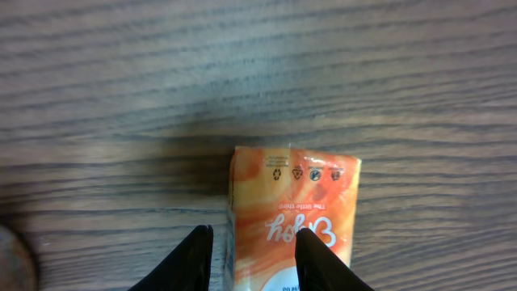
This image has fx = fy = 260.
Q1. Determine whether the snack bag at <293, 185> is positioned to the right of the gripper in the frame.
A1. yes

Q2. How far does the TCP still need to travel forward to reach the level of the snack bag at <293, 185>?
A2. 16 mm

